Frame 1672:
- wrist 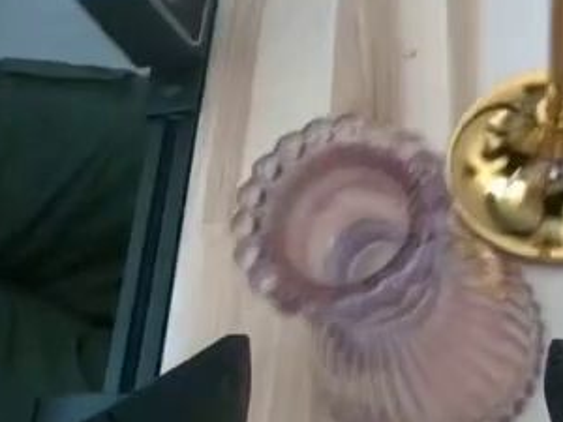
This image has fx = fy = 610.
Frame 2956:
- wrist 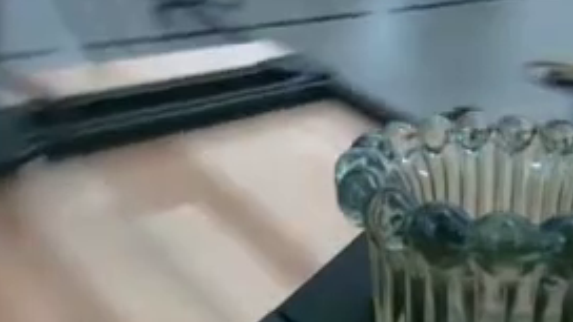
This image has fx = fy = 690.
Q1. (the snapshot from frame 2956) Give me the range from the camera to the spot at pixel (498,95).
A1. 124.8 inches

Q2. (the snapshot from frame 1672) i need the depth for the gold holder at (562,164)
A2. 6.9 inches

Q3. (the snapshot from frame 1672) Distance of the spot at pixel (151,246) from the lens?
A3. 9.1 inches

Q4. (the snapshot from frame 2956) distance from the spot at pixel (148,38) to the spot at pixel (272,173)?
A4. 111.1 inches

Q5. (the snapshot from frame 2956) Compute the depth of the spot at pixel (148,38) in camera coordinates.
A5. 130.2 inches

